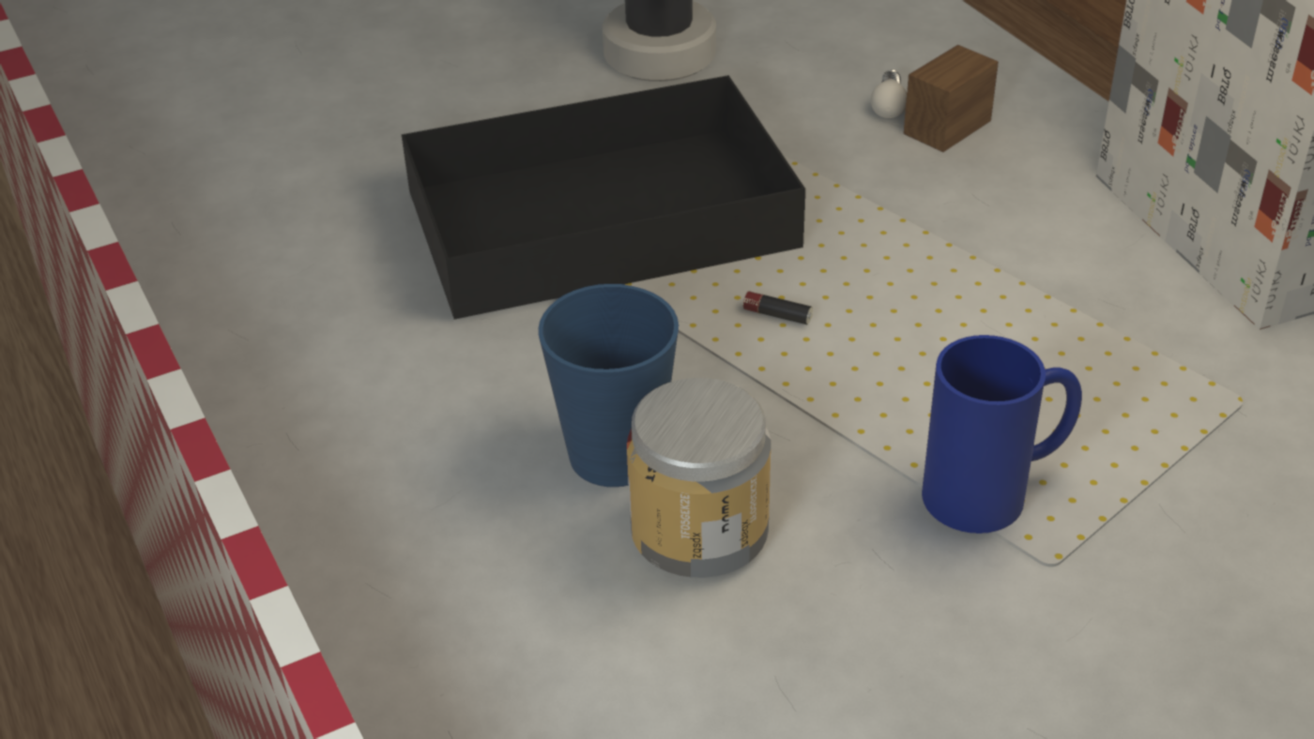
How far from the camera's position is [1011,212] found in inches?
52.44

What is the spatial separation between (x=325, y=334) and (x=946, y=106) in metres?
0.539

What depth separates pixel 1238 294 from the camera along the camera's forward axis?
48.17 inches

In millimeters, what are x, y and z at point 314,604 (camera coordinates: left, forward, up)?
(212, 1031, -146)

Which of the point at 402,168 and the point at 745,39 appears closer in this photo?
the point at 402,168

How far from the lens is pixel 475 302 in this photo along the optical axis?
1.235 metres

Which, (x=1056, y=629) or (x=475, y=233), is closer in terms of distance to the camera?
(x=1056, y=629)

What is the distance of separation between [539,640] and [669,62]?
0.655 meters

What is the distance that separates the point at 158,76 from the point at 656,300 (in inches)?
26.81

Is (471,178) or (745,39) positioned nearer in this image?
(471,178)

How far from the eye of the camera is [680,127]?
1.408m

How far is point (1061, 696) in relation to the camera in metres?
0.963

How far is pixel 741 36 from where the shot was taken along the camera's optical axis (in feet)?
5.115

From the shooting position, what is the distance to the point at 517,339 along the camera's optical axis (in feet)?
4.014

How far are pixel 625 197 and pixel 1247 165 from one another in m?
0.476

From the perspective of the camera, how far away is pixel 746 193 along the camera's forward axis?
4.431ft

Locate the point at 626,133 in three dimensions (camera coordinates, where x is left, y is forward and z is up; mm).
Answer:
(26, 1395, 198)

